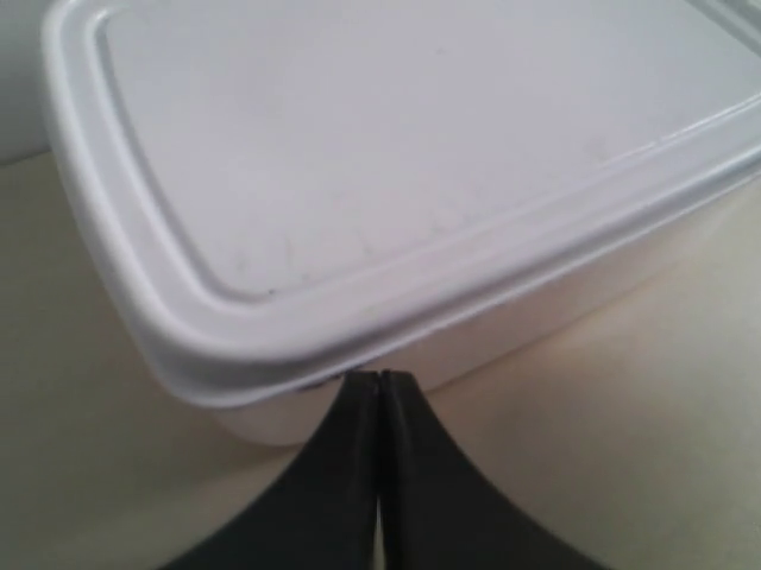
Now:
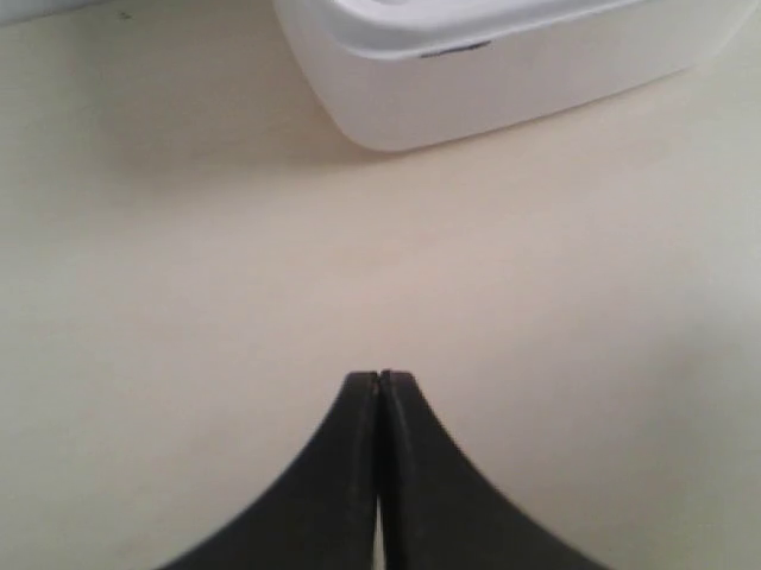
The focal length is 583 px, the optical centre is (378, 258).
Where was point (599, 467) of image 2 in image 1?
out of view
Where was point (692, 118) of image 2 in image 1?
[660, 300]
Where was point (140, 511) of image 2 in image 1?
out of view
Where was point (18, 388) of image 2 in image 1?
out of view
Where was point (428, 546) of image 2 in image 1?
on the gripper
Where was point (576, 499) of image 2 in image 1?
out of view
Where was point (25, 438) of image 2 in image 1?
out of view
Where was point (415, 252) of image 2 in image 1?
hidden
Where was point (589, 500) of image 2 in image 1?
out of view
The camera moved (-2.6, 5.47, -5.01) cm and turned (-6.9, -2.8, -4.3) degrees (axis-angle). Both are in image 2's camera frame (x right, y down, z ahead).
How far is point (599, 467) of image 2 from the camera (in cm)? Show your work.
Match in image 1: out of view, so can't triangulate
Estimated depth: about 17.5 cm
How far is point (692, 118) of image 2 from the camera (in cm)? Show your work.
Match in image 1: (660, 300)
Lens distortion: small
With the camera's turn undone = (660, 300) rotated by (6.9, 2.8, 4.3) degrees = (694, 252)
Shift in y = 252 - 118 = 134 px
Pixels from centre = 252 - 258 = -6 px
Depth = (focal length * move down - pixels from centre * move ahead) / shift = (583 * 5.47 - (-6) * (-5.01)) / 134 = (3189.01 - 30.06) / 134 = 3158.95 / 134 = 23.6 cm
